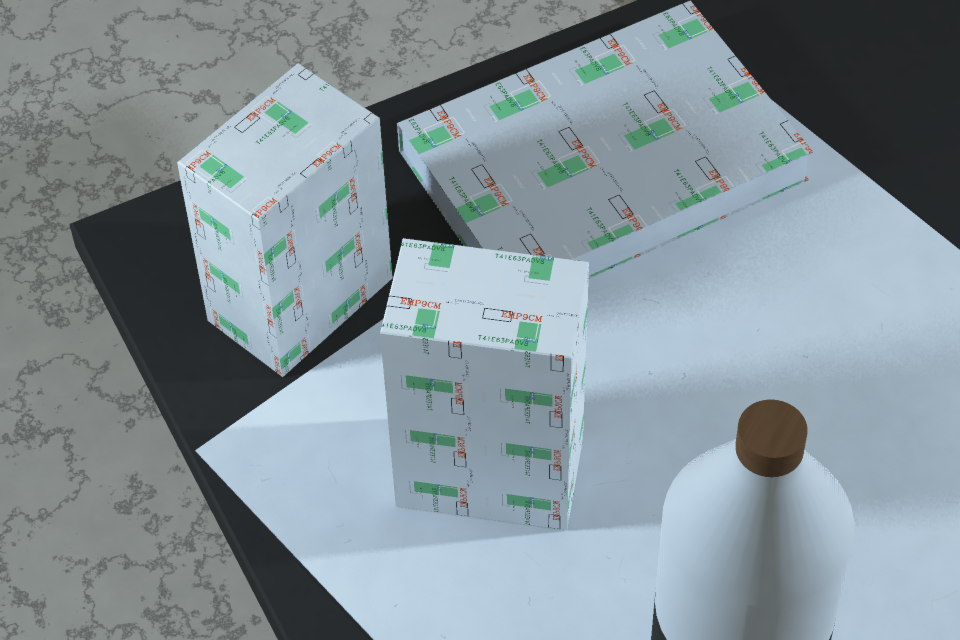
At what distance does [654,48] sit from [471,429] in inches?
14.21

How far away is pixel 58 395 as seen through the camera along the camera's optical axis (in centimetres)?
253.7

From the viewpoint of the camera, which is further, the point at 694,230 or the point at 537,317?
the point at 694,230

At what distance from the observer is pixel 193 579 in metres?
2.40

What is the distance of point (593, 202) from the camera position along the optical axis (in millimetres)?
1439

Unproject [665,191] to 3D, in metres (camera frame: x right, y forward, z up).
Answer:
(0.115, 1.443, 0.080)

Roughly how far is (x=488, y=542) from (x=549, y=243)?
0.652 feet

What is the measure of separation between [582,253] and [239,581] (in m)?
1.08

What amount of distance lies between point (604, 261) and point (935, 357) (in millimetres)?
209

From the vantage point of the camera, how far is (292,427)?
1.38 m

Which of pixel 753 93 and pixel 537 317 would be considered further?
pixel 753 93

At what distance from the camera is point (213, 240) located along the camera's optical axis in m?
1.34

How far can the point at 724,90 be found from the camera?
58.67 inches

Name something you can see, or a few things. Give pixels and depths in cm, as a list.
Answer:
- bottle [753, 538]: 102.9 cm

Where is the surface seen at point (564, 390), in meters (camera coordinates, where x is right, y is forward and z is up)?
(0.044, 1.219, -0.037)

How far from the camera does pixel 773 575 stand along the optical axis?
103.7cm

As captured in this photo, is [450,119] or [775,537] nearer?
[775,537]

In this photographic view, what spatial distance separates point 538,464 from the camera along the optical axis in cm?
128.3
